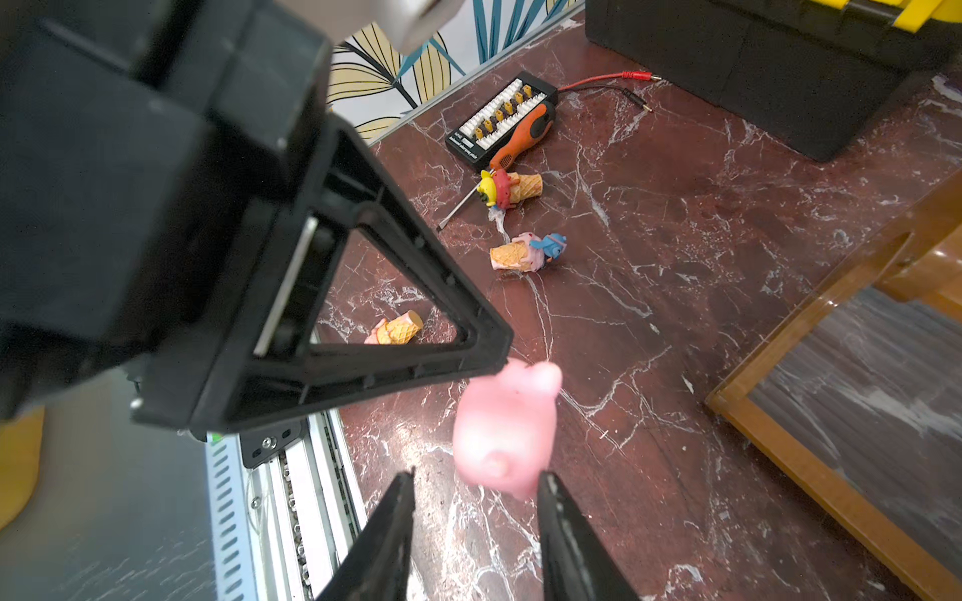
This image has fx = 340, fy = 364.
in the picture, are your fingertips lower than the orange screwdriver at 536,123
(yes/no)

Yes

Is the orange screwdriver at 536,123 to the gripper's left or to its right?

right

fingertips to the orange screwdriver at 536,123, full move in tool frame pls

7.2 cm to the right, 8.0 cm up, 38.5 cm forward

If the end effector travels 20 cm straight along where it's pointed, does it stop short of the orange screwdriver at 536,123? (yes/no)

Yes

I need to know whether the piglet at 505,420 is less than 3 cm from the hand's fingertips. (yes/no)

Yes

